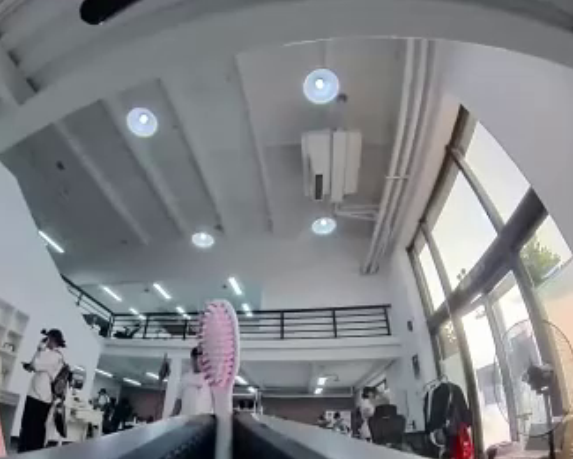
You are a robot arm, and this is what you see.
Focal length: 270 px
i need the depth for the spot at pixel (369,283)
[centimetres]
654.5 centimetres

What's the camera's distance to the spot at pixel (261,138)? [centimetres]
544.5 centimetres

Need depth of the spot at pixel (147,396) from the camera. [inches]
249.4 inches

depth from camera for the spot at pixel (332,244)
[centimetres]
718.1 centimetres

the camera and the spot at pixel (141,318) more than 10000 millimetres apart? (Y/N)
N

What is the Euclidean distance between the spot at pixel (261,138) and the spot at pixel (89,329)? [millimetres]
5031 millimetres

